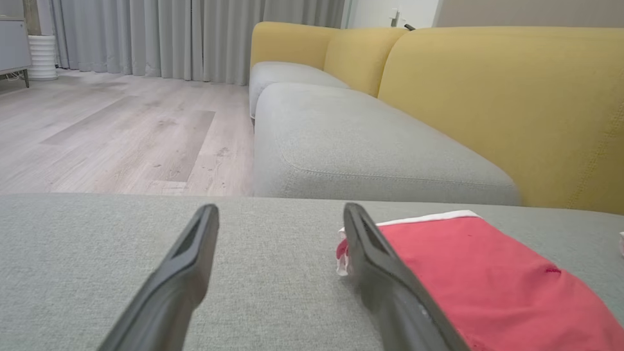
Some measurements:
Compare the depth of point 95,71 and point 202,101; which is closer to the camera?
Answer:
Point 202,101
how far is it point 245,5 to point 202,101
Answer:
1393 mm
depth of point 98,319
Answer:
190 mm
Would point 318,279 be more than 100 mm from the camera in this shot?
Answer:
Yes
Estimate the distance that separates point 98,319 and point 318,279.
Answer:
162 mm
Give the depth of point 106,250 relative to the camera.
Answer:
254 mm
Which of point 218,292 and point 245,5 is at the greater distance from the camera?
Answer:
Point 245,5
